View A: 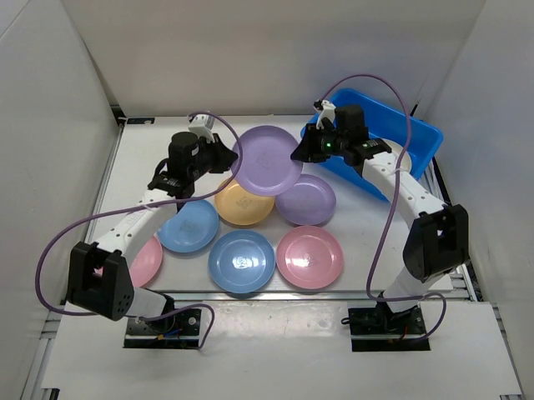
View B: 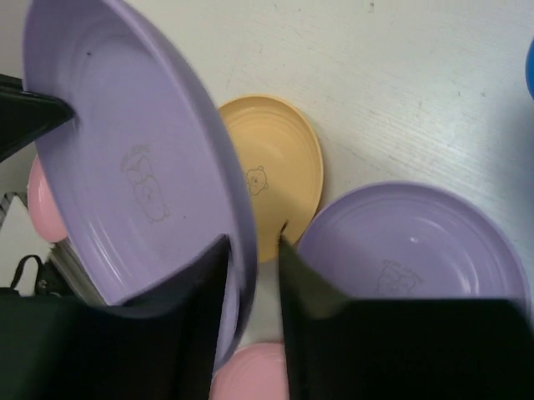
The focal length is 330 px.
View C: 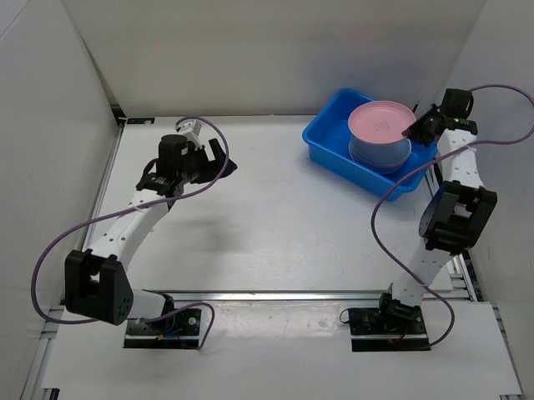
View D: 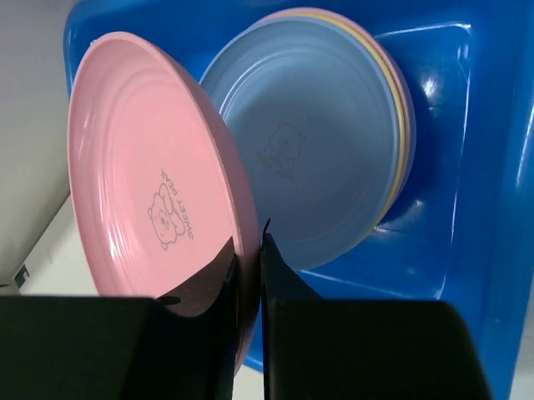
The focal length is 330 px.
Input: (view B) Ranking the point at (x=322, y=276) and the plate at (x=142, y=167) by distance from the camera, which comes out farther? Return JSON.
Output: {"result": "point at (x=322, y=276)"}
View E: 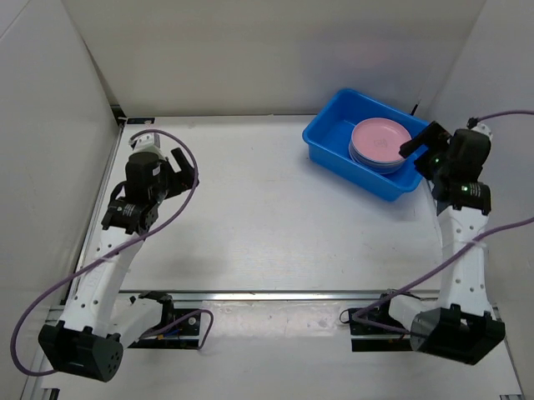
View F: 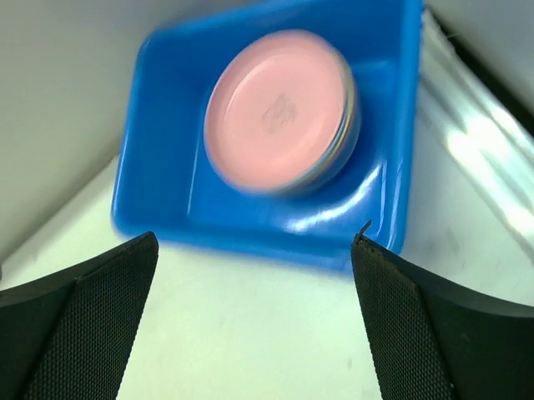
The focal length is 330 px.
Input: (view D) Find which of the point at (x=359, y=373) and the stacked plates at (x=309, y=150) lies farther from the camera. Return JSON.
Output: {"result": "stacked plates at (x=309, y=150)"}
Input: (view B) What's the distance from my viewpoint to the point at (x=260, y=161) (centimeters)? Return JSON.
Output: {"result_cm": 39.5}
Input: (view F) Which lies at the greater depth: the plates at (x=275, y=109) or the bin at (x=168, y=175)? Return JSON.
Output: {"result": "bin"}
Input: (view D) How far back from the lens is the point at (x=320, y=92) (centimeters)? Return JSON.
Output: {"result_cm": 24.9}
